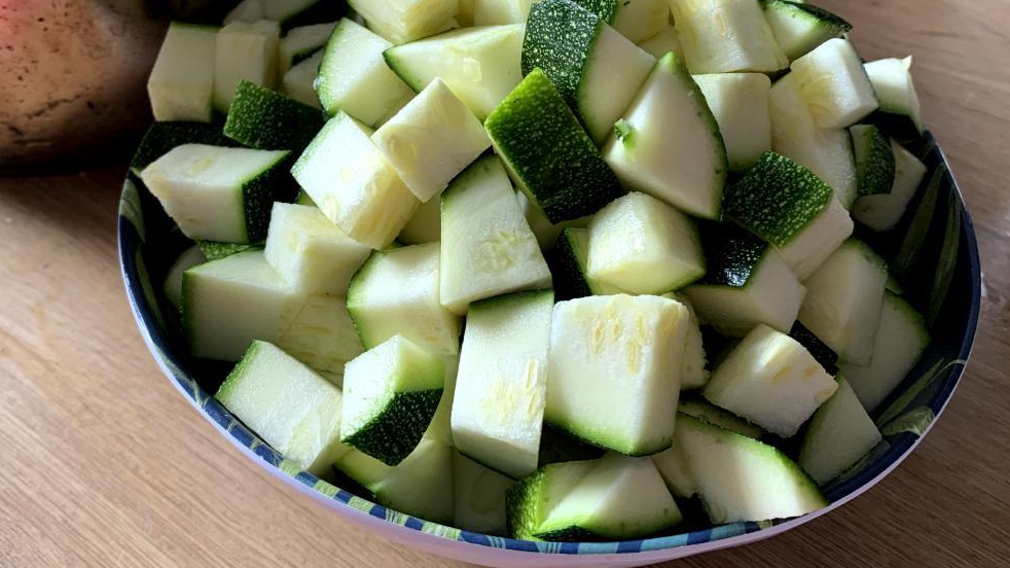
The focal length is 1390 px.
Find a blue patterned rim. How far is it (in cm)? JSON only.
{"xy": [902, 417], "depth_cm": 34.1}
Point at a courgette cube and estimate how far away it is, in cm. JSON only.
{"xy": [504, 381], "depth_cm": 32.8}
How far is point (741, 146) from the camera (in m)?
0.366
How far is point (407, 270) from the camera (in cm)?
35.2
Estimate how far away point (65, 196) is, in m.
0.465
